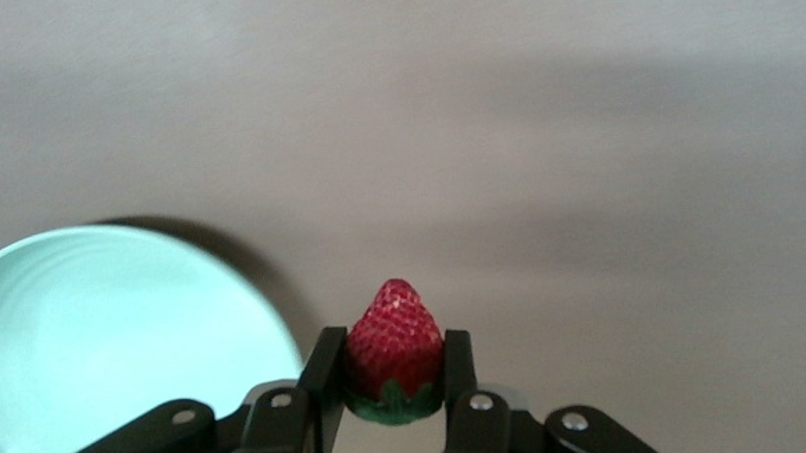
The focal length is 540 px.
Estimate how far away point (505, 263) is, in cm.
30.4
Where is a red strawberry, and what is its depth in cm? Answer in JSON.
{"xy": [393, 330], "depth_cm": 14.5}
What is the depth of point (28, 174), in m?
0.284
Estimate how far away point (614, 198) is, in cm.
29.7
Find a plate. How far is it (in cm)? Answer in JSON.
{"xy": [106, 353], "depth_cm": 30.6}
